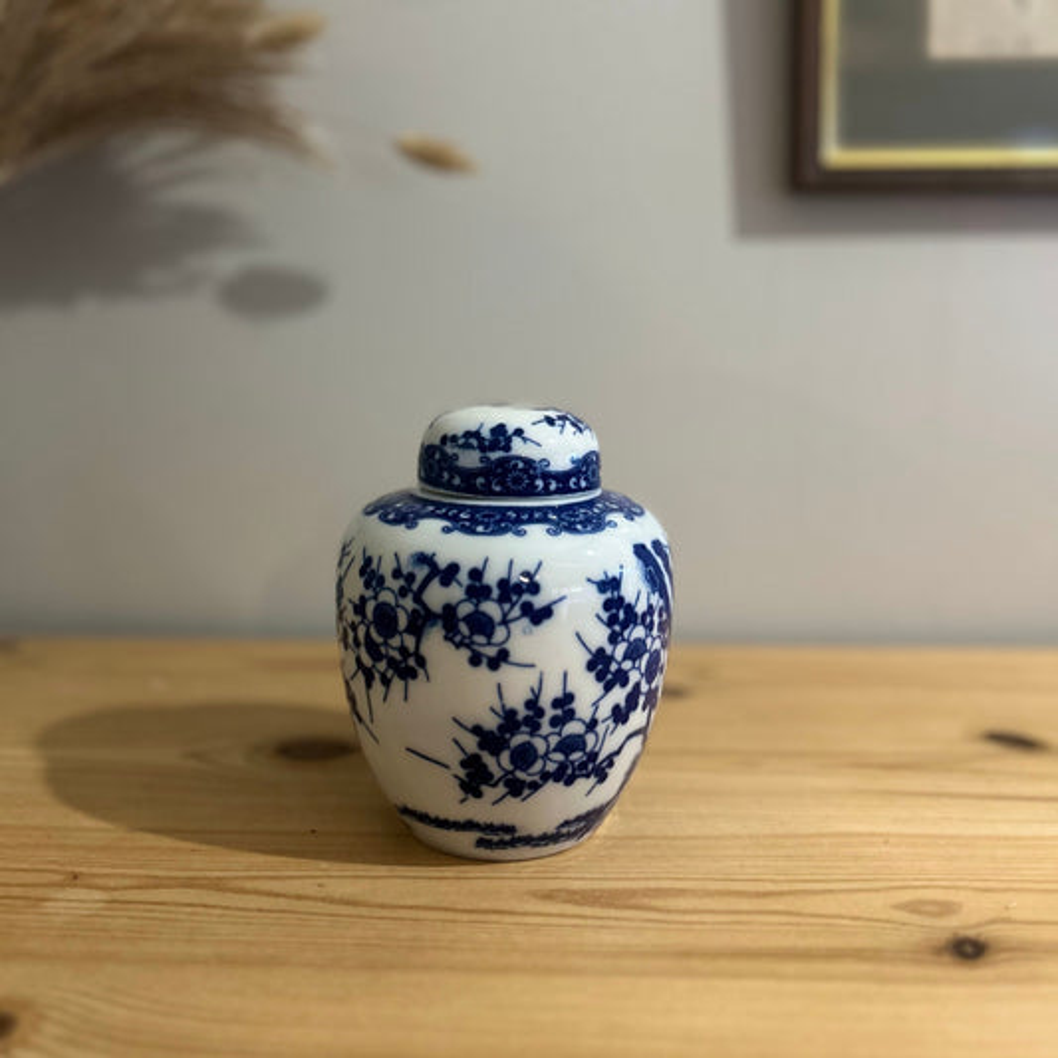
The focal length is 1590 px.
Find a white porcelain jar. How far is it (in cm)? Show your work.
Pixel: (505, 636)
Edge pixels: (497, 858), (509, 409)
Size in the image = √((509 − 497)² + (858 − 409)²) = 449 px
True size ≈ 15.0 cm
Depth = focal length × true size / size in the image = 1590 × 15.0 / 449 = 53.1 cm
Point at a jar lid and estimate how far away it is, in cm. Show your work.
Pixel: (509, 453)
Edge pixels: (419, 451), (598, 457)
Size in the image = √((598 − 419)² + (457 − 451)²) = 179 px
True size ≈ 6.0 cm
Depth = focal length × true size / size in the image = 1590 × 6.0 / 179 = 53.3 cm
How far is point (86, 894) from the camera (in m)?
0.515
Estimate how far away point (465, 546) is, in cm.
51.6
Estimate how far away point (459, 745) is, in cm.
52.9
